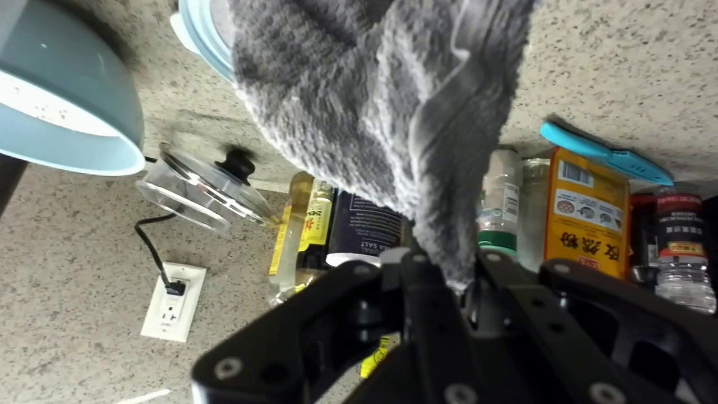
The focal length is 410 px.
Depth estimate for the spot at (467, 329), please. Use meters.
~0.090m.
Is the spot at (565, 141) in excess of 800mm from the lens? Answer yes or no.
No.
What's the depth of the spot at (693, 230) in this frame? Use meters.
~0.446m.
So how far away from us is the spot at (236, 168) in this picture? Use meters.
~0.547m.
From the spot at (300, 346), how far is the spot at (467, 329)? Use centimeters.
~3.7cm.
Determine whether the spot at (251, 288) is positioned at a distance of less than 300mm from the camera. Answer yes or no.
No.
